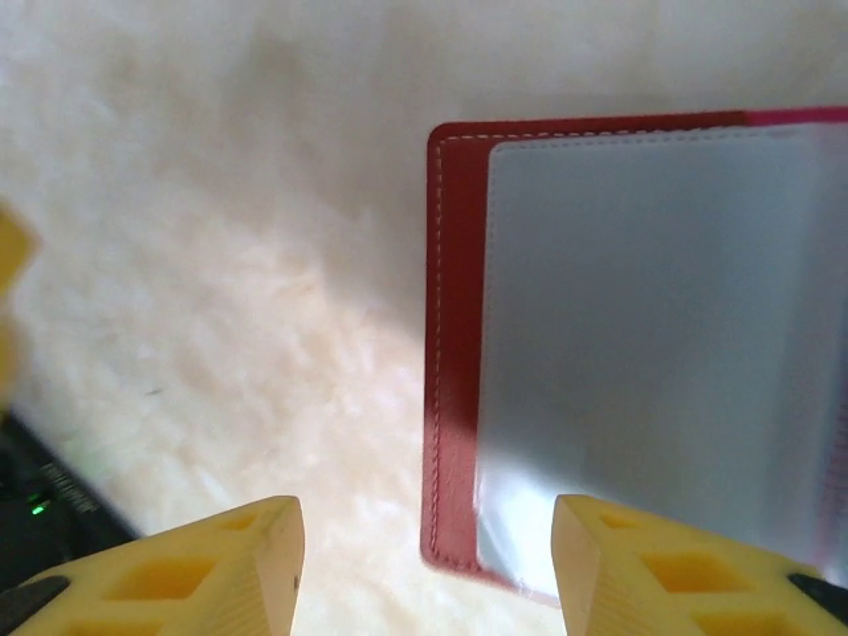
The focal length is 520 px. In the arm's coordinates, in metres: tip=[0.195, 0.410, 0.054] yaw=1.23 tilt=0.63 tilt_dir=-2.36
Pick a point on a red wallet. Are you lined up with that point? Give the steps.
Red wallet: at (460, 149)
Spot straight below the gripper: (506, 452)
Offset right in the picture ≈ -0.007 m
Offset up in the picture ≈ 0.067 m
Picture right, in the arm's axes = (cos(yaw), sin(yaw)) = (cos(1.23), sin(1.23)) = (0.334, 0.942)
Picture up, in the arm's axes = (-sin(yaw), cos(yaw)) = (-0.942, 0.334)
Move = offset right × picture right + offset up × picture up = -0.007 × (0.334, 0.942) + 0.067 × (-0.942, 0.334) = (-0.065, 0.016) m
Goal = tip + move = (0.195, 0.410) + (-0.065, 0.016) = (0.130, 0.426) m
Distance to move = √((-0.065)² + 0.016²) = 0.067 m
Lined up (within 0.02 m)? 0.067 ≥ 0.02, so no
